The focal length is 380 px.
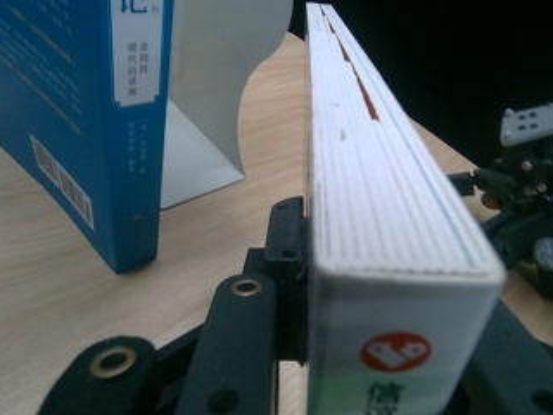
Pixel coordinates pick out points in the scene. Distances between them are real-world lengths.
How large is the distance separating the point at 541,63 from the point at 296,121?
58.4cm

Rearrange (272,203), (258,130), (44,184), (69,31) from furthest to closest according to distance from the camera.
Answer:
(258,130)
(272,203)
(44,184)
(69,31)

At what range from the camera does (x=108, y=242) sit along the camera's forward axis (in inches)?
8.59

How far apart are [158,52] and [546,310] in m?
0.361

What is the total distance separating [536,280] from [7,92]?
1.424 ft

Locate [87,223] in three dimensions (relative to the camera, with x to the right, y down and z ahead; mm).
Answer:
(-113, 10, 230)

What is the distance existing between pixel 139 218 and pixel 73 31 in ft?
0.324

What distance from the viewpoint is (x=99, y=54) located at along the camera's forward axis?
0.449 feet

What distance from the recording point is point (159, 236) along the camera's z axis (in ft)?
0.867

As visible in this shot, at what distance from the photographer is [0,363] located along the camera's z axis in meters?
0.189

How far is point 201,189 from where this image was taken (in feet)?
0.988

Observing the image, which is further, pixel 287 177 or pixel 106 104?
pixel 287 177

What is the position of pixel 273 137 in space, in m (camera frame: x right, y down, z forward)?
(-0.002, -0.070, 0.378)

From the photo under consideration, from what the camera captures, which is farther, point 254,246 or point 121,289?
point 254,246

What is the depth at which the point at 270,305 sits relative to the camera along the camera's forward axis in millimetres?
70

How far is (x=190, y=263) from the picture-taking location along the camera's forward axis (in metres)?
0.255

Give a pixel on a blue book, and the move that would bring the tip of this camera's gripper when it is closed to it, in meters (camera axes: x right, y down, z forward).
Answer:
(75,111), offset (-0.105, -0.050, 0.059)

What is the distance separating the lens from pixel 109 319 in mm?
217
